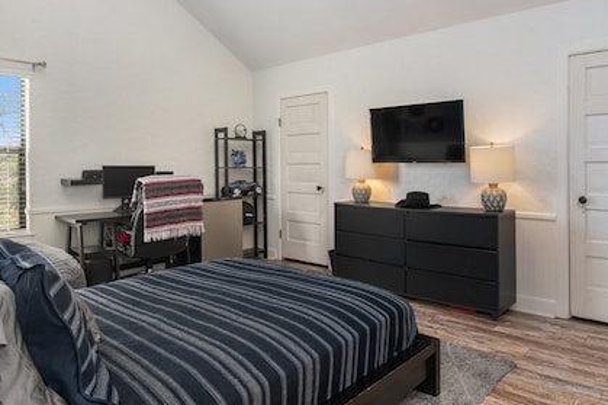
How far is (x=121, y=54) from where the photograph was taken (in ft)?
15.0

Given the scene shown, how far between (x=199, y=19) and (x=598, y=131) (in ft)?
13.8

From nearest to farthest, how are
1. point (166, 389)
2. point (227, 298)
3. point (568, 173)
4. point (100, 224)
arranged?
point (166, 389), point (227, 298), point (568, 173), point (100, 224)

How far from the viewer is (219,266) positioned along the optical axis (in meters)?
2.94

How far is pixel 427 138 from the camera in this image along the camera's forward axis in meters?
4.08

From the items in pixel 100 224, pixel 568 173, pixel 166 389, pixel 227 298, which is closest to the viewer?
pixel 166 389

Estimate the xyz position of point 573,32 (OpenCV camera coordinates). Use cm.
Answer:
(208, -131, 337)

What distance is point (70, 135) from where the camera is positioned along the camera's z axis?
4.28m

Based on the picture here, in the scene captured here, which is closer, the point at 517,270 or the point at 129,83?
the point at 517,270

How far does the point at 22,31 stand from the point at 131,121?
1.22 metres

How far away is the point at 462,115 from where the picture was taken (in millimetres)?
3824

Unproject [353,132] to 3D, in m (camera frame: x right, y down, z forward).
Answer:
(0.54, -0.76, 4.89)

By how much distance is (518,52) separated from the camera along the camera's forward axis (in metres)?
3.66

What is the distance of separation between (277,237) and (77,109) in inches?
107

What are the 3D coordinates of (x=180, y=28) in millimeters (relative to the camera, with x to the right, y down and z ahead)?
(-1401, -1984, 5053)

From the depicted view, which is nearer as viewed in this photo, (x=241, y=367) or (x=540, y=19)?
(x=241, y=367)

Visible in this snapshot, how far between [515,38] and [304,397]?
334 cm

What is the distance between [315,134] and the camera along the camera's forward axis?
527 centimetres

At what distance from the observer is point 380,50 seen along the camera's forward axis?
15.1 feet

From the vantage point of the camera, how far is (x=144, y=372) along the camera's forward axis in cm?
155

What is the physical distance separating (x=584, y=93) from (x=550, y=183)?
732 millimetres

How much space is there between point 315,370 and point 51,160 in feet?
11.6

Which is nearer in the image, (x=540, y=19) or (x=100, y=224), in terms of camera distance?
(x=540, y=19)
